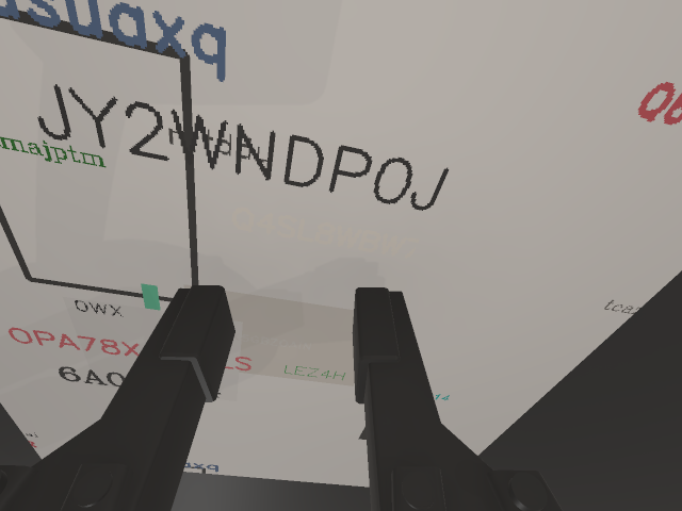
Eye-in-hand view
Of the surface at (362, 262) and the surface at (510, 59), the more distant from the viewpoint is the surface at (362, 262).
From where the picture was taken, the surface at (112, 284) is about 10 cm away.
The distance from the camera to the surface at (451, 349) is 12 cm.
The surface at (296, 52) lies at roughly 6 cm from the camera.
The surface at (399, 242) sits 9 cm from the camera.
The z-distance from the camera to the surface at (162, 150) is 7 cm.
